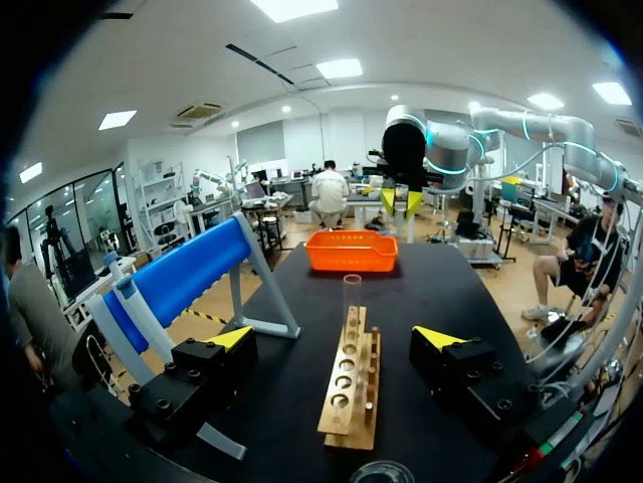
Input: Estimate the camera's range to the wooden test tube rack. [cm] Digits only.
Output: 19.8
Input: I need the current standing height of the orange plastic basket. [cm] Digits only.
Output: 8.8
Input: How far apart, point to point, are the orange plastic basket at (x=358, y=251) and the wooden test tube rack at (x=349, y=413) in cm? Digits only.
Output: 48.4
